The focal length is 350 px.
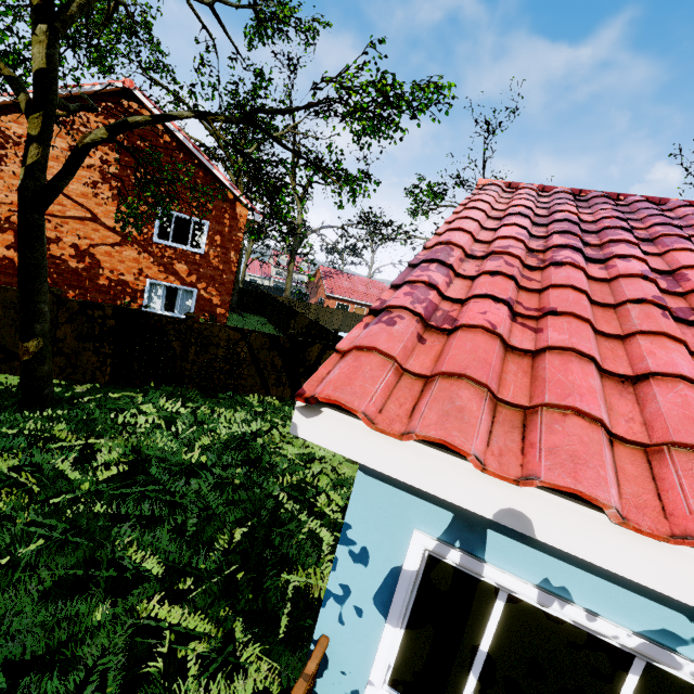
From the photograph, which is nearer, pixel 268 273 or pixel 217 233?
pixel 217 233

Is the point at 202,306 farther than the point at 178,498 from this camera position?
Yes

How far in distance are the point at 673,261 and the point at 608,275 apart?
2.74 ft

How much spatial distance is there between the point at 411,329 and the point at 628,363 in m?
1.37

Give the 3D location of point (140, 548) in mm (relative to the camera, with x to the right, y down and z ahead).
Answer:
(-2981, 2903, 5008)

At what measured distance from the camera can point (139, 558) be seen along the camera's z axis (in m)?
4.86

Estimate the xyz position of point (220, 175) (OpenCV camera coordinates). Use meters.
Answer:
(-5.36, -7.30, 14.73)

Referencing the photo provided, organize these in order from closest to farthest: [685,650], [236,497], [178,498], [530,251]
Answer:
[685,650] → [530,251] → [178,498] → [236,497]

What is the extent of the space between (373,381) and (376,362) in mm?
163

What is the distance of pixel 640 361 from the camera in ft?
7.07

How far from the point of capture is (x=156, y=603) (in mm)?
4461

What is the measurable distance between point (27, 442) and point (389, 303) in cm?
798

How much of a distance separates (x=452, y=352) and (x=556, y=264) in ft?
6.29

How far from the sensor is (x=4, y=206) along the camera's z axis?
41.6 feet

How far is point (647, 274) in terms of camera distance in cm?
304

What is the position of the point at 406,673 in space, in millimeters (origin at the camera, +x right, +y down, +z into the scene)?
(430, 2379, 2525)

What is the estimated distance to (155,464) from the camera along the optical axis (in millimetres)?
7500

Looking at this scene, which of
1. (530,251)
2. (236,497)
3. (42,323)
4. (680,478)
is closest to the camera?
(680,478)

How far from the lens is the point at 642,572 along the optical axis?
1425 mm

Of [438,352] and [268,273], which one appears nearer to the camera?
[438,352]

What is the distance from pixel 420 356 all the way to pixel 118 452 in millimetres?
7823

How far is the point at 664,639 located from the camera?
1.92 m

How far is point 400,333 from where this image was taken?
2.32 meters
